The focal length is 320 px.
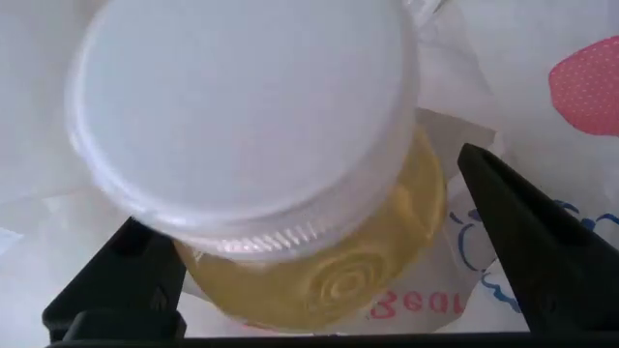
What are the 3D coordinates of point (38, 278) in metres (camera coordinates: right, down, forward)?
(-0.149, 0.058, 0.170)

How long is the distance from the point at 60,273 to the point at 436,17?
0.24 meters

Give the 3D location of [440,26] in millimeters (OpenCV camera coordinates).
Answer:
(61, -68, 147)

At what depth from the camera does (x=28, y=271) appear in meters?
0.17

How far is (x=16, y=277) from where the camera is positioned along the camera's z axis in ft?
0.54

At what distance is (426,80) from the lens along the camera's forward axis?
156 mm

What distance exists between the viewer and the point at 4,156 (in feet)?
0.55

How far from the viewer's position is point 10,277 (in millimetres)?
162

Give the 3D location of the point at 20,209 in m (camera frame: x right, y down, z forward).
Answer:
(-0.160, 0.020, 0.172)

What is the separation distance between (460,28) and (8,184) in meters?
0.25

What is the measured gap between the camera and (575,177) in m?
0.15

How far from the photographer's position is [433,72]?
0.506ft

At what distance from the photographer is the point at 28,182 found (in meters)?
0.17

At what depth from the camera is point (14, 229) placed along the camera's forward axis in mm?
171
